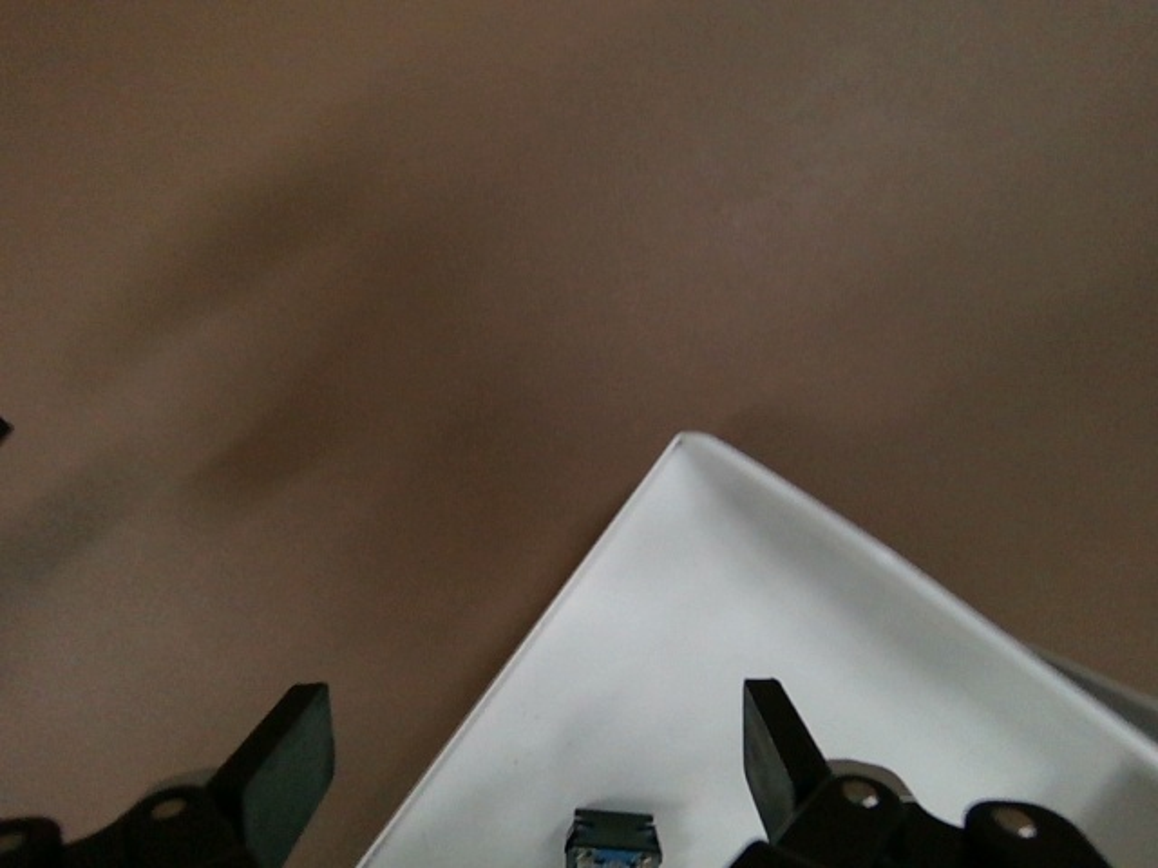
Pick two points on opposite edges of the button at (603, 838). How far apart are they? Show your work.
Physical size ≈ 3.6 cm
Endpoints: (567, 838), (657, 838)
Apparent size = 657 − 567 = 90 px
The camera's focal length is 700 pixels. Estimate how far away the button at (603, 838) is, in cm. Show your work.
Depth = focal length × physical size / apparent size = 700 × 3.6 / 90 = 28.0 cm
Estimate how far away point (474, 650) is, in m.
0.36
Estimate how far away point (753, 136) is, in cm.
35.8
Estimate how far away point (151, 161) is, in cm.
35.9
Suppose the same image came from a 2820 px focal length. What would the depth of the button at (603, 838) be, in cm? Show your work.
Depth = focal length × physical size / apparent size = 2820 × 3.6 / 90 = 112.8 cm
